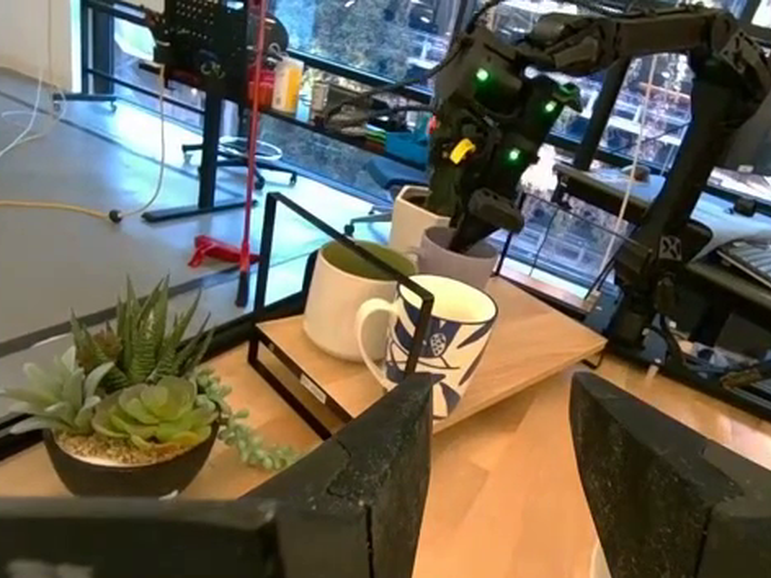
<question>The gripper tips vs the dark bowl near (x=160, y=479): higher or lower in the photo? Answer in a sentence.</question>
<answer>The gripper tips are higher in the photo.</answer>
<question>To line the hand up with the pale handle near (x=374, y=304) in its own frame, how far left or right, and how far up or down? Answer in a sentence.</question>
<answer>It's 7.0 cm left and 8.9 cm down in the gripper's frame.</answer>
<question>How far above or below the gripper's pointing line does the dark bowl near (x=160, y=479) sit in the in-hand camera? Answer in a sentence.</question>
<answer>In the end effector's frame, the dark bowl's up/down displacement from the approach line is 16.4 cm down.</answer>
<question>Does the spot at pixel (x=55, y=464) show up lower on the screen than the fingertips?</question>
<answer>Yes.</answer>
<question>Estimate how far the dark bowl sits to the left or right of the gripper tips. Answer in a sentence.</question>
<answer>Taken left-right from the claw, the dark bowl is located 19.3 cm left.</answer>
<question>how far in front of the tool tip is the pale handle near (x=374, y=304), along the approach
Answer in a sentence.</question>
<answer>Depth-wise, along the approach, the pale handle near (x=374, y=304) lies in front of the fingers by 29.0 cm.</answer>
